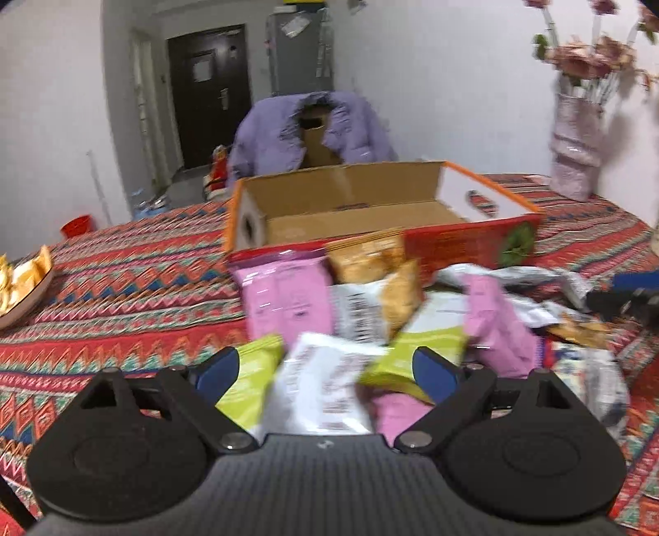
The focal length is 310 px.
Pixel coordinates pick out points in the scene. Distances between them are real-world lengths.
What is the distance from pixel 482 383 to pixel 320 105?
45.80 inches

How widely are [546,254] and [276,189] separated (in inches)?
15.39

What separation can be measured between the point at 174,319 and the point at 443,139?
4.335 feet

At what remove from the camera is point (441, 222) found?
410mm

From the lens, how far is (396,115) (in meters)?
1.566

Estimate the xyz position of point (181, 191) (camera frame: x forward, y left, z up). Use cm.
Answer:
(321.4, 169.8, 96.9)

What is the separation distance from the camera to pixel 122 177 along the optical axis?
2.118 m

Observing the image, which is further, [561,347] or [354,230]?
[354,230]

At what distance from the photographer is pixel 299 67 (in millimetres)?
2377

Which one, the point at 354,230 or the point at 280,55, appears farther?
the point at 280,55

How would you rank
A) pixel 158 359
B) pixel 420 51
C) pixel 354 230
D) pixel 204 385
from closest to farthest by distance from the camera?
pixel 204 385 → pixel 158 359 → pixel 354 230 → pixel 420 51

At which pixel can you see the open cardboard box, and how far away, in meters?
(370, 215), 0.444 meters

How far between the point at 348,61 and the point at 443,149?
1.440 m

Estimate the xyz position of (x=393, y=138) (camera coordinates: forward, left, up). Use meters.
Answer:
(1.664, -0.394, 0.804)

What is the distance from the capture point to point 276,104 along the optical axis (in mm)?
1023

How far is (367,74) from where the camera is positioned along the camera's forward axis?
5.841 feet

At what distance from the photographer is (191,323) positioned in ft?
0.861

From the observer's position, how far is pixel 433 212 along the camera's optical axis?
0.442 metres
